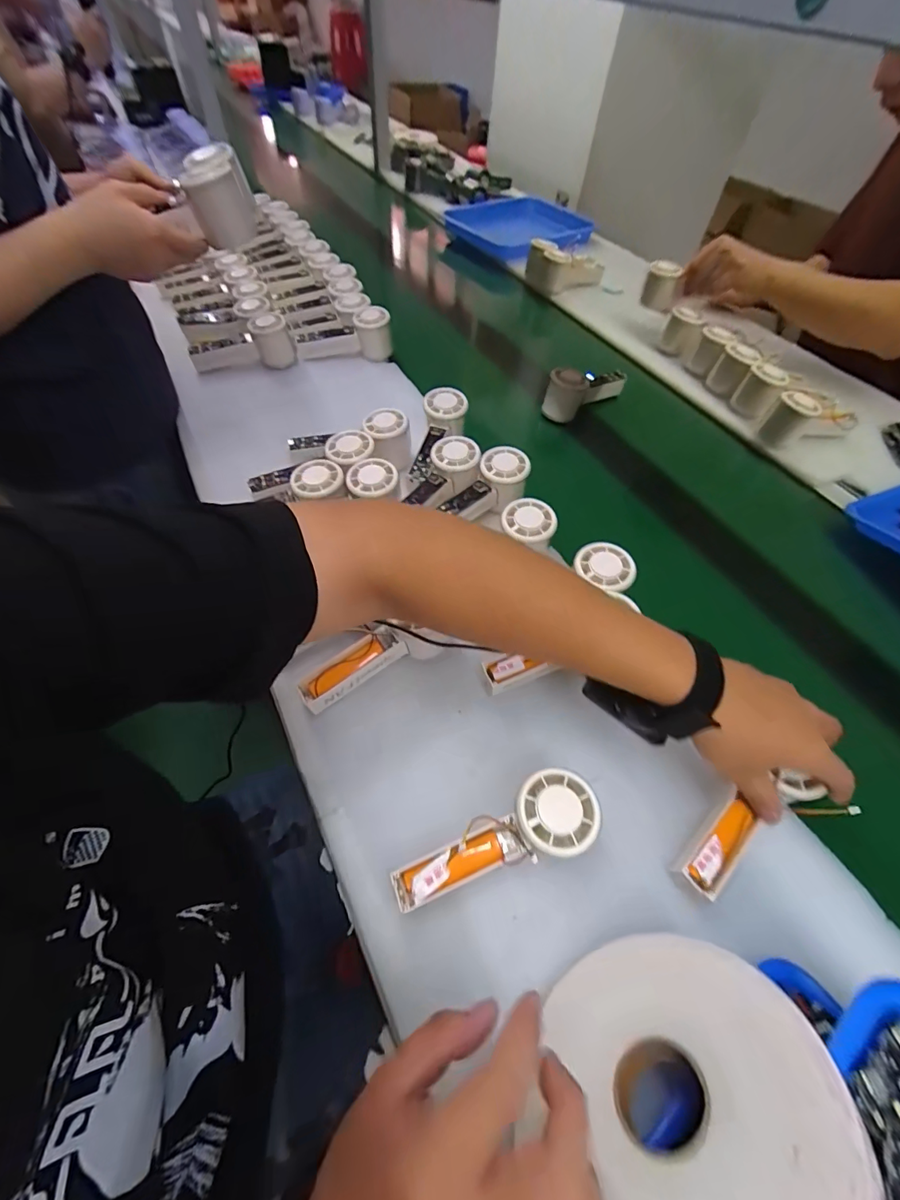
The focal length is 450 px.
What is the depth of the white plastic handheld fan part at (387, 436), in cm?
57.1
